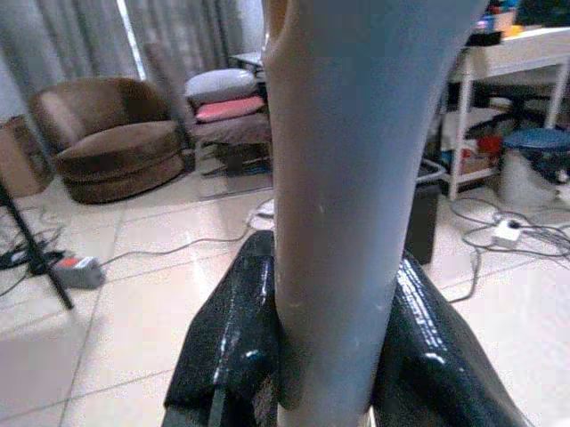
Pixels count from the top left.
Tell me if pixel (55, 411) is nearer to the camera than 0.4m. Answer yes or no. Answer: No
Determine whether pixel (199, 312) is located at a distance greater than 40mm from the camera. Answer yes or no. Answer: Yes
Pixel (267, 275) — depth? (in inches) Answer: 2.6in
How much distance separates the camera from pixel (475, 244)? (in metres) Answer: 1.296m
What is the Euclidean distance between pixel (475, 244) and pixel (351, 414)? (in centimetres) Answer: 139.0cm
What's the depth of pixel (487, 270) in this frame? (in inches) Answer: 46.1in
